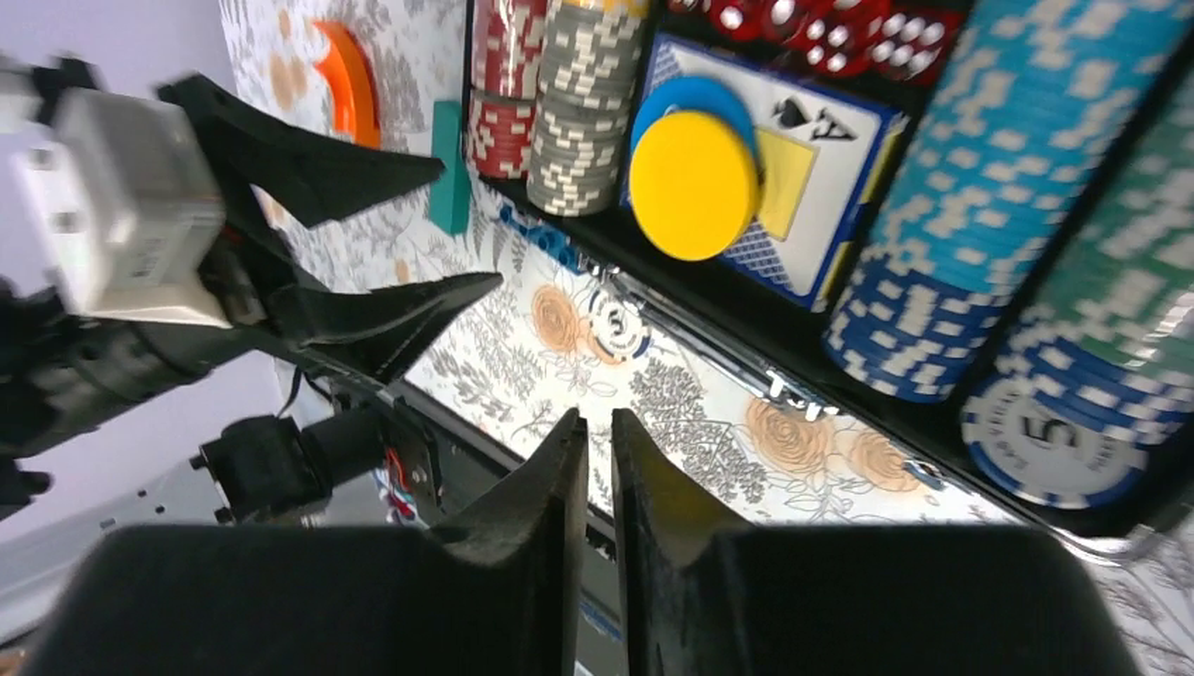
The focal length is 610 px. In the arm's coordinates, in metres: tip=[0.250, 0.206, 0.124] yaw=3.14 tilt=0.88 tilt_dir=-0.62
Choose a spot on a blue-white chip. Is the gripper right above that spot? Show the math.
Blue-white chip: pixel (1067, 468)
Where the gripper would land: (773, 329)
Error right in the picture: about 0.085 m
Error up in the picture: about -0.015 m
Picture right, in the arm's axes = (cos(yaw), sin(yaw)) = (cos(3.14), sin(3.14)) = (-1.000, 0.002)
Picture up, in the arm's axes = (-sin(yaw), cos(yaw)) = (-0.002, -1.000)
Move = error right * picture right + error up * picture up = 0.085 * (-1.000, 0.002) + (-0.015) * (-0.002, -1.000) = (-0.085, 0.015) m
Goal = tip + move = (0.250, 0.206) + (-0.085, 0.015) = (0.165, 0.221) m
Distance to move = sqrt((-0.085)^2 + 0.015^2) = 0.086 m
Lined up (within 0.02 m)? 0.086 >= 0.02, so no
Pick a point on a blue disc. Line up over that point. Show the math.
Blue disc: pixel (690, 92)
Where the gripper would land: (773, 329)
Error right in the picture: about -0.042 m
Error up in the picture: about 0.073 m
Picture right, in the arm's axes = (cos(yaw), sin(yaw)) = (cos(3.14), sin(3.14)) = (-1.000, 0.002)
Picture up, in the arm's axes = (-sin(yaw), cos(yaw)) = (-0.002, -1.000)
Move = error right * picture right + error up * picture up = -0.042 * (-1.000, 0.002) + 0.073 * (-0.002, -1.000) = (0.042, -0.073) m
Goal = tip + move = (0.250, 0.206) + (0.042, -0.073) = (0.292, 0.133) m
Distance to move = sqrt(0.042^2 + (-0.073)^2) = 0.084 m
Lined up to begin with (within 0.02 m)? 0.084 >= 0.02, so no
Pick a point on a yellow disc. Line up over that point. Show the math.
Yellow disc: pixel (694, 172)
Where the gripper would land: (773, 329)
Error right in the picture: about -0.033 m
Error up in the picture: about 0.048 m
Picture right, in the arm's axes = (cos(yaw), sin(yaw)) = (cos(3.14), sin(3.14)) = (-1.000, 0.002)
Picture up, in the arm's axes = (-sin(yaw), cos(yaw)) = (-0.002, -1.000)
Move = error right * picture right + error up * picture up = -0.033 * (-1.000, 0.002) + 0.048 * (-0.002, -1.000) = (0.033, -0.048) m
Goal = tip + move = (0.250, 0.206) + (0.033, -0.048) = (0.283, 0.158) m
Distance to move = sqrt(0.033^2 + (-0.048)^2) = 0.058 m
Lined up to begin with (within 0.02 m)? 0.058 >= 0.02, so no
